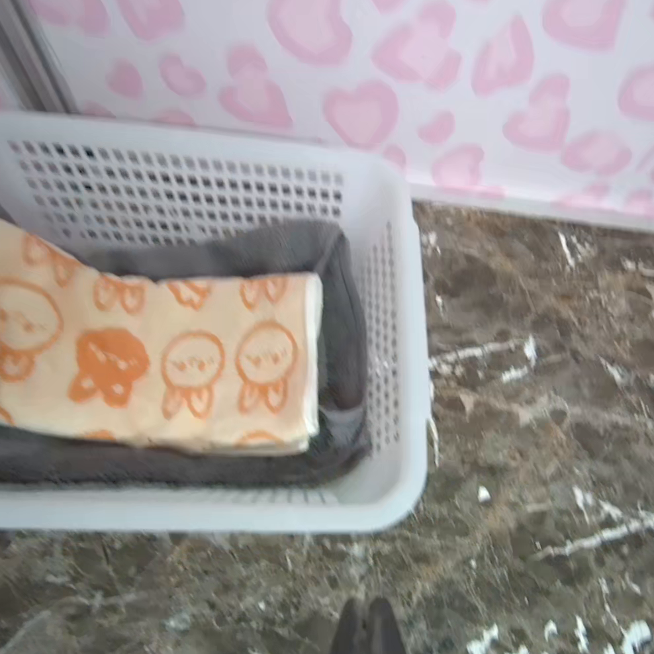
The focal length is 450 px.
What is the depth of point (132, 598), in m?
0.308
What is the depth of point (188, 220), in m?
0.381
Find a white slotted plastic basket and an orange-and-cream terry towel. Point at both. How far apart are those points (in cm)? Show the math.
White slotted plastic basket: pixel (118, 183), depth ≈ 35.5 cm
Orange-and-cream terry towel: pixel (47, 346), depth ≈ 29.3 cm
Offset across the image ≈ 12.5 cm
Depth offset = 35.5 - 29.3 = 6.2 cm
Total distance = √(offset across the image² + depth offset²) = √(12.5² + 6.2²) = 14.0 cm
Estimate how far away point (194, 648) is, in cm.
30.2
